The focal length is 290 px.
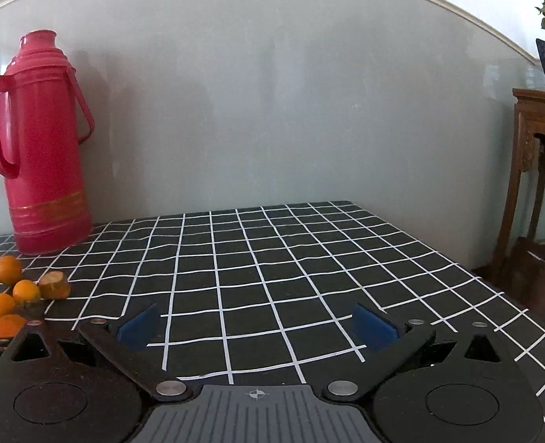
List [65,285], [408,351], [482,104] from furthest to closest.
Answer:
[482,104], [65,285], [408,351]

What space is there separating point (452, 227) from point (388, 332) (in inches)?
30.29

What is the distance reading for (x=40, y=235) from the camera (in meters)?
0.335

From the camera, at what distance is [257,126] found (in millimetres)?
519

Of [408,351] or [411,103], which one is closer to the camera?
[408,351]

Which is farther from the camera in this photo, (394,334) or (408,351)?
(394,334)

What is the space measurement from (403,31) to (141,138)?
0.618 m

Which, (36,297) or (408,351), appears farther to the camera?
(36,297)

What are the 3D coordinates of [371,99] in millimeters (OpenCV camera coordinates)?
(211, -256, 556)

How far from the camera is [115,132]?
1.497 ft

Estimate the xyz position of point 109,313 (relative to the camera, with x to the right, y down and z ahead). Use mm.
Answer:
(-151, 85, 232)

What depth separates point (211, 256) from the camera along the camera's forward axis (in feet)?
1.153

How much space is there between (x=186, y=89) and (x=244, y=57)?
12.2 centimetres

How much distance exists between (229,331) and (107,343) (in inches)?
6.38

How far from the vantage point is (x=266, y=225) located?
1.489ft

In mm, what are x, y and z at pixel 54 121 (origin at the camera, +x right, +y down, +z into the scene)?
(-314, -151, 321)

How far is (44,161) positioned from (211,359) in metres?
0.366

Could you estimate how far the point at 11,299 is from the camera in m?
0.192

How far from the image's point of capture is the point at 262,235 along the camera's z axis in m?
0.416

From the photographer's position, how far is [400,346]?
0.234 feet

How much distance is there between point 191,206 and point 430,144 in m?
0.568

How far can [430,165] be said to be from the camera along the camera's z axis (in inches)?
25.05

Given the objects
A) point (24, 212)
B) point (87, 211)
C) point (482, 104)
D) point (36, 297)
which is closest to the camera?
point (36, 297)
